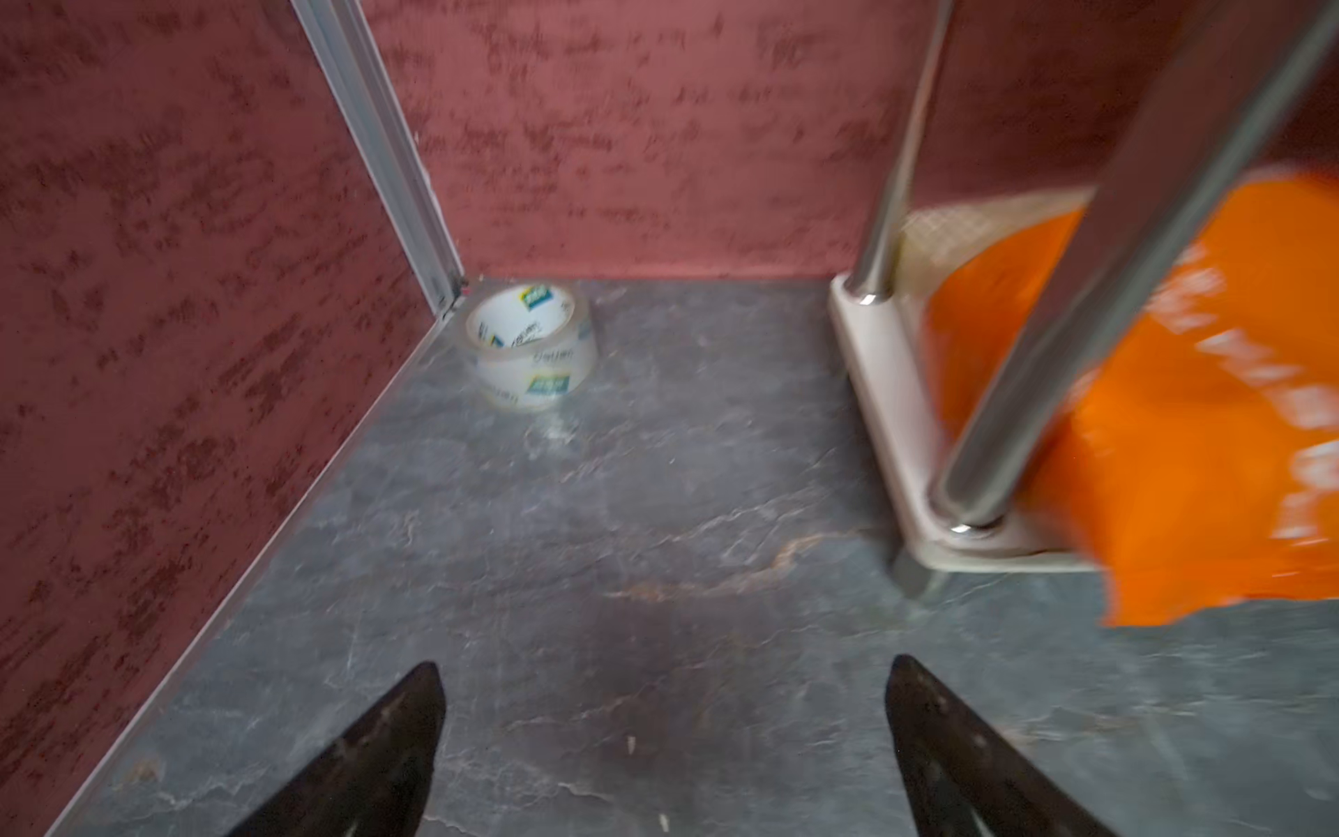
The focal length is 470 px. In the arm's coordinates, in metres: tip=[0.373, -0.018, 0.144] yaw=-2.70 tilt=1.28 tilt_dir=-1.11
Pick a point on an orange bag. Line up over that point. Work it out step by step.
Orange bag: at (1183, 472)
Where the gripper would land: (685, 816)
Error right in the image ≈ 0.147 m
Error up in the image ≈ 0.050 m
Image right, in the arm's axes = (cos(yaw), sin(yaw)) = (cos(-2.70), sin(-2.70)) = (-0.904, -0.427)
Image up, in the arm's axes = (-sin(yaw), cos(yaw)) = (0.427, -0.904)
Move = error right * image right + error up * image up = 0.147 * (-0.904, -0.427) + 0.050 * (0.427, -0.904) = (-0.112, -0.108) m
Target = tip + move = (0.373, -0.018) + (-0.112, -0.108) = (0.261, -0.126) m
Distance to move = sqrt((-0.112)^2 + (-0.108)^2) = 0.156 m
Already lined up (within 0.02 m)? 0.156 >= 0.02, so no
